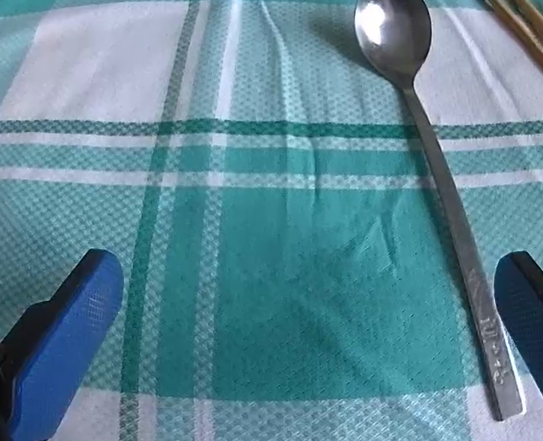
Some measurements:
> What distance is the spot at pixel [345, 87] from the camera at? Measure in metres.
0.179 m.
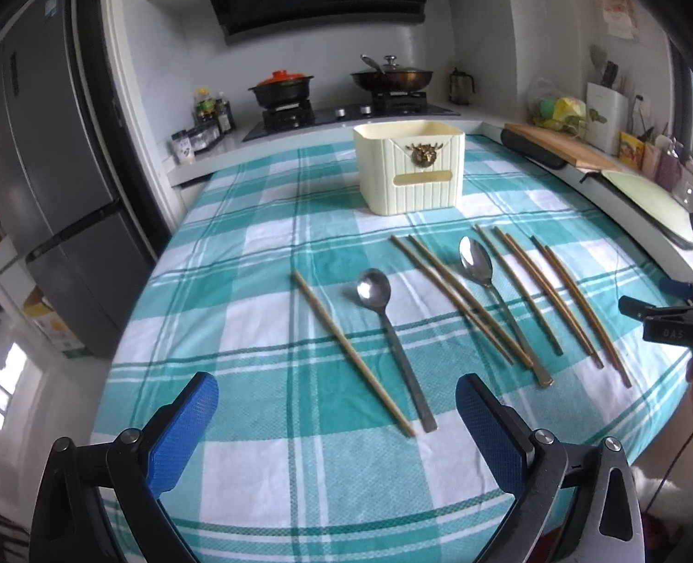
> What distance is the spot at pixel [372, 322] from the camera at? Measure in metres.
0.283 m.
